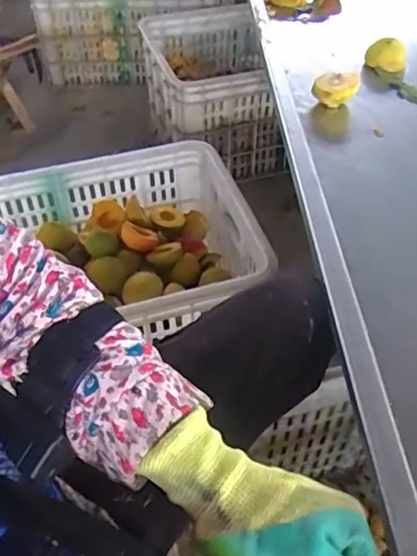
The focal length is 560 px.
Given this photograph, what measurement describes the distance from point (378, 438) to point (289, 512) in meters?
0.127

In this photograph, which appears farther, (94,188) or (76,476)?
(94,188)

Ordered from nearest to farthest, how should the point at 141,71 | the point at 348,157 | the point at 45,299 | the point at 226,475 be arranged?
the point at 226,475 → the point at 45,299 → the point at 348,157 → the point at 141,71

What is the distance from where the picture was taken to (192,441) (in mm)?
298

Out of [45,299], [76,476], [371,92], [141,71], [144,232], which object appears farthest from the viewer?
[141,71]

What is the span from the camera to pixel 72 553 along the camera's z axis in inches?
13.89

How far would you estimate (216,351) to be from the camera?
1.722ft

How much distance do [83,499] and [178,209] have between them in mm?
658

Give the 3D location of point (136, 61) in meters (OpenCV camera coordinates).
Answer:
(-0.206, -0.621, 1.589)

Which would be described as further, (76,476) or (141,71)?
(141,71)

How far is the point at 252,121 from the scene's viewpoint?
1.152 meters

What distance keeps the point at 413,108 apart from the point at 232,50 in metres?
0.701

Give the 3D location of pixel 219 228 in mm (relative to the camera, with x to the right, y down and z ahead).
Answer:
(18, -84, 947)

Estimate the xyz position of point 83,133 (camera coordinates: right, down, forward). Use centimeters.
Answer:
(-38.8, -45.0, 171.6)

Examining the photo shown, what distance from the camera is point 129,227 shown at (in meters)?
0.932

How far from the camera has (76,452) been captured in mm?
345

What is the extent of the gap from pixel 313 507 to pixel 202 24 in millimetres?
1338

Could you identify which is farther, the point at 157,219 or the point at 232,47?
the point at 232,47

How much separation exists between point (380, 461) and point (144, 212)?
0.702m

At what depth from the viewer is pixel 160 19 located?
1.374m

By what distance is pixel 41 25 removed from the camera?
1.516 meters

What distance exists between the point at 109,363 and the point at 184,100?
93.8 centimetres

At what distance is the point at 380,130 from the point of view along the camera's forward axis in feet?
2.430
